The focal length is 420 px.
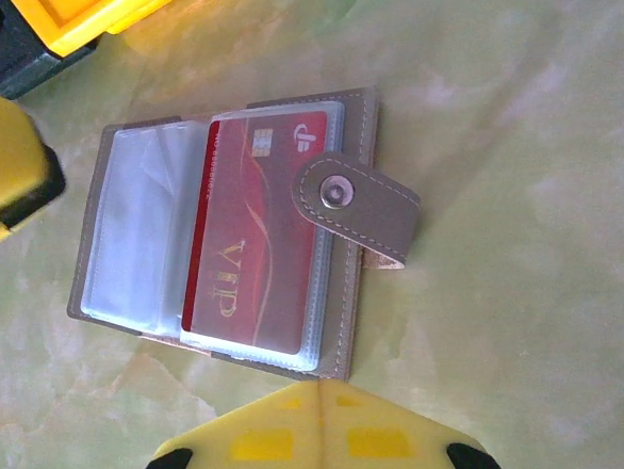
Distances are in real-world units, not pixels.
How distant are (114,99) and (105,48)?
0.040m

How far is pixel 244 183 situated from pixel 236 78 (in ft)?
0.194

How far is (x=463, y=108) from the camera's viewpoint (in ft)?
0.436

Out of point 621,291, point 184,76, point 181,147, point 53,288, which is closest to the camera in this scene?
point 621,291

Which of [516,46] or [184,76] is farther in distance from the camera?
[184,76]

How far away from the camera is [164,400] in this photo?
17.7 centimetres

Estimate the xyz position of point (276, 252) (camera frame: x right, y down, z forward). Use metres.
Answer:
(-0.013, 0.006, 0.149)

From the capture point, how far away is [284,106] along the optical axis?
0.520ft

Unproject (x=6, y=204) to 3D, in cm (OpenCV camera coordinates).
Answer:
(-5.3, -0.5, 7.2)

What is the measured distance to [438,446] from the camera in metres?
0.063

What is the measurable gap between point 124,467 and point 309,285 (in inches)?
5.01

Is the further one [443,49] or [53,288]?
[53,288]

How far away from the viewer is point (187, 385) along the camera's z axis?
0.172 meters

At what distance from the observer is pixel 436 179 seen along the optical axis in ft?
0.438

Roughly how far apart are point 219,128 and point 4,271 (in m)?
0.203

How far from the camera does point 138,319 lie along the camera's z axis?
181 mm

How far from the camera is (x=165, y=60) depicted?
21.8 cm

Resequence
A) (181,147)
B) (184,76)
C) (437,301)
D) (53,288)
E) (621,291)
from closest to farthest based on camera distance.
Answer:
(621,291) → (437,301) → (181,147) → (184,76) → (53,288)

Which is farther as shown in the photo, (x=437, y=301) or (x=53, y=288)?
(x=53, y=288)

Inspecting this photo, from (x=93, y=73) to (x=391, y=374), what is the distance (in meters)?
0.248

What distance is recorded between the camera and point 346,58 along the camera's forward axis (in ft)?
0.523

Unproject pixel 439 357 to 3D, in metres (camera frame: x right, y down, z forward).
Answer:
(0.038, 0.037, 0.123)
